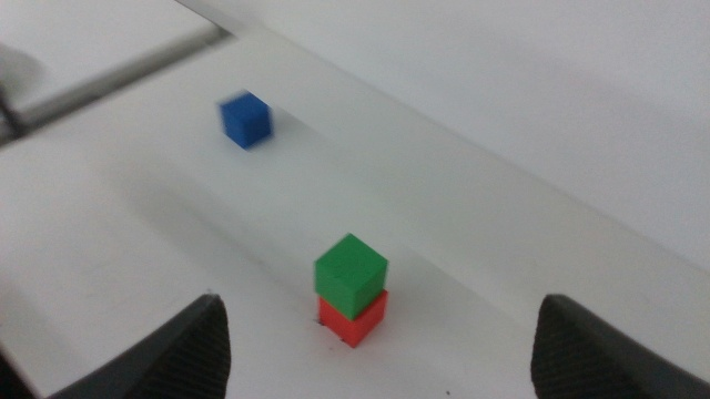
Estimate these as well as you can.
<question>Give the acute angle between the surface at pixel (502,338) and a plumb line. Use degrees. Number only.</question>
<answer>90</answer>
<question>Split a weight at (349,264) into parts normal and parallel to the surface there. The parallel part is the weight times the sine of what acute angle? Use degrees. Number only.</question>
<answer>1</answer>
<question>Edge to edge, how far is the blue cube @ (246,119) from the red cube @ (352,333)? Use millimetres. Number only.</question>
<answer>273</answer>
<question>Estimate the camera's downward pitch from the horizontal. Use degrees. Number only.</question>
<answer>49</answer>
